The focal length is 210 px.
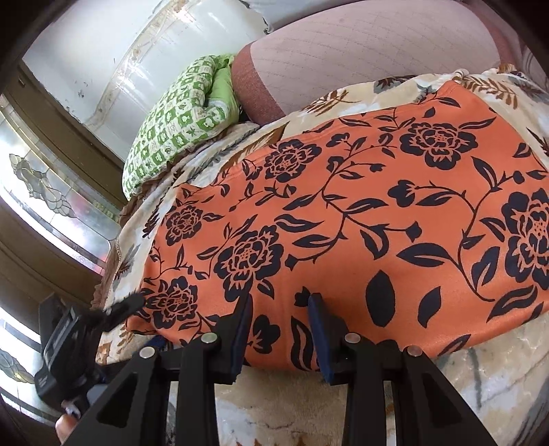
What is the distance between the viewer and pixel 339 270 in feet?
0.440

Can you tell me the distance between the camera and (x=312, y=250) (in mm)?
154

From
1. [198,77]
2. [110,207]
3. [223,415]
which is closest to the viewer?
[223,415]

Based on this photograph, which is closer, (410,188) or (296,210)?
(410,188)

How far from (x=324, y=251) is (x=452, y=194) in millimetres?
109

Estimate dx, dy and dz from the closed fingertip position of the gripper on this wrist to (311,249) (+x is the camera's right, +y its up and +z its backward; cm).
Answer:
(2.3, 3.1, -2.5)

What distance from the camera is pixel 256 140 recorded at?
15.37 inches

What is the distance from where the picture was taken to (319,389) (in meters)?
0.118

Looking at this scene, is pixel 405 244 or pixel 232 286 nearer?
pixel 405 244

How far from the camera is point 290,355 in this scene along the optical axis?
0.120m

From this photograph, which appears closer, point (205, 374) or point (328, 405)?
point (205, 374)

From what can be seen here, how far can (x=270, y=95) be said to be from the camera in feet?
1.315

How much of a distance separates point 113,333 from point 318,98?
0.661 m

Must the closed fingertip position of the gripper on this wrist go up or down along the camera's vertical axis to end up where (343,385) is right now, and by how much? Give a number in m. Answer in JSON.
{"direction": "down", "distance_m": 0.060}

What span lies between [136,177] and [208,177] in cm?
33.7

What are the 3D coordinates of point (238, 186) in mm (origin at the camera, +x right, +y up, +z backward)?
(-56, 78, -285)

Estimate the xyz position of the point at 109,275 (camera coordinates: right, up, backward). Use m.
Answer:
(-0.521, -0.103, -0.493)

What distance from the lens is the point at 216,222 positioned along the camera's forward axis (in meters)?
0.252

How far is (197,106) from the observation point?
0.385m

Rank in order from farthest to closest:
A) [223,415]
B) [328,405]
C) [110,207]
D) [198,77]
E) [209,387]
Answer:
[110,207] > [198,77] > [223,415] > [328,405] > [209,387]

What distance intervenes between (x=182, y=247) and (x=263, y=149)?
0.172m

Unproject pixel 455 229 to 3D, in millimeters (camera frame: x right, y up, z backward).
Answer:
(115, 8, -102)

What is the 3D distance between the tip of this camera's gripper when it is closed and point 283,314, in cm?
1.4

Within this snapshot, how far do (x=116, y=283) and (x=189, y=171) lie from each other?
1.172 ft

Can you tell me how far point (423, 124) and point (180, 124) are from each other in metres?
0.482

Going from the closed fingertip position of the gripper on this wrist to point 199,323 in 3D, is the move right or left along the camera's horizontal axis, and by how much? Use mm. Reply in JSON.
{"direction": "left", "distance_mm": 73}

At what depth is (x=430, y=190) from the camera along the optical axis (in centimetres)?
12.5
